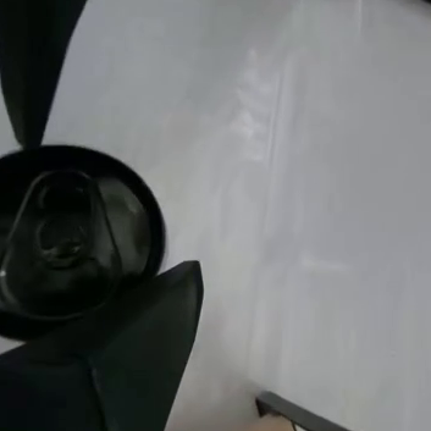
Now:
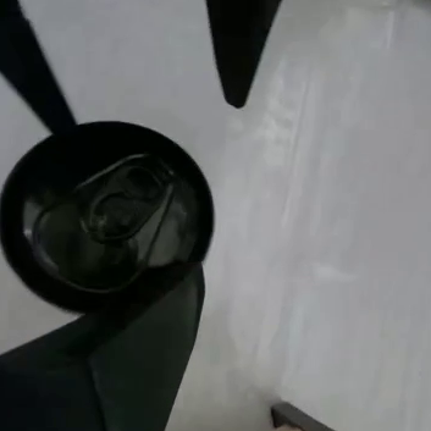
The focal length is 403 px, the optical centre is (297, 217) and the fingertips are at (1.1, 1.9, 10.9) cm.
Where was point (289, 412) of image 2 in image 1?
[273, 400]
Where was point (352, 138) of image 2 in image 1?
[325, 128]
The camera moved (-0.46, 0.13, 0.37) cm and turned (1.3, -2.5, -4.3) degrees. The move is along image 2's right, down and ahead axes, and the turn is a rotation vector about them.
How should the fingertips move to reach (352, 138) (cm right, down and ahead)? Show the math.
Same point in image 1: (325, 128)
Lens distortion: small
Without the rotation = (325, 128) rotated by (-1.3, 2.5, 4.3) degrees = (349, 140)
Disparity in x = 349 - 352 = -3 px, too small to triangulate
Depth ≈ 33.6 cm
Right of the camera = (x - centre x) * depth / focal length = (352 - 297) * 33.6 / 403 = 4.6 cm
Down from the camera = (y - centre y) * depth / focal length = (138 - 217) * 33.6 / 403 = -6.6 cm
Offset = (right, down, depth) - fingertips = (4.6, -6.6, 33.6) - (1.1, 1.9, 10.9) = (3.5, -8.5, 22.7) cm
Is that point where the fingertips would close? no
